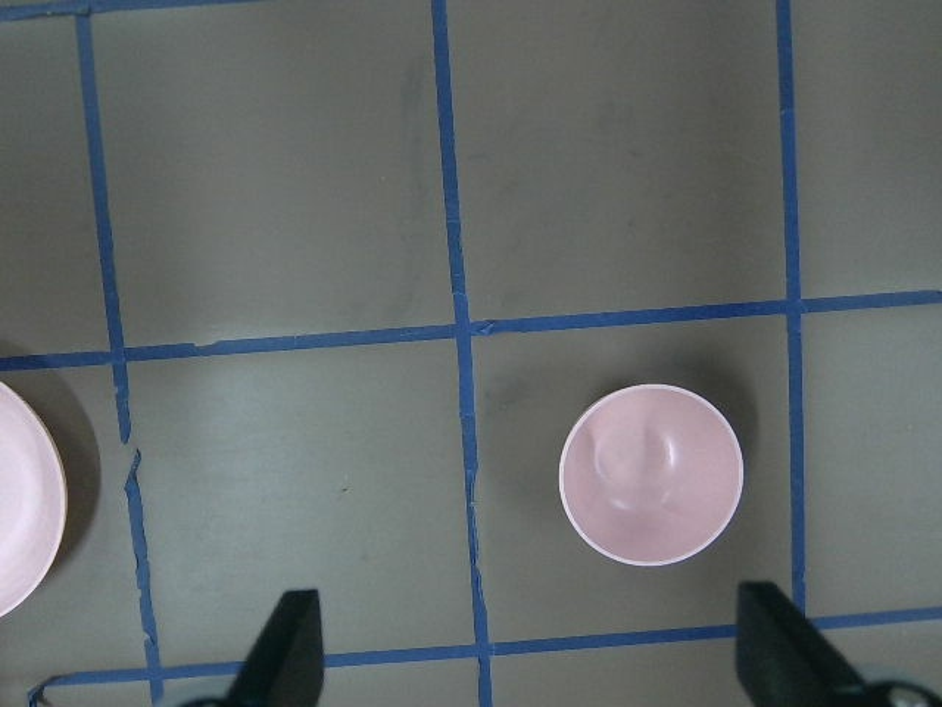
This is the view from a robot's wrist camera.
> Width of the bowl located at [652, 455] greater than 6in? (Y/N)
N
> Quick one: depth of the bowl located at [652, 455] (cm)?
approx. 48.0cm
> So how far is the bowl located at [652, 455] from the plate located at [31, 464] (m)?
approx. 0.436m
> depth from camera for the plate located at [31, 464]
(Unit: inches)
approx. 18.8in
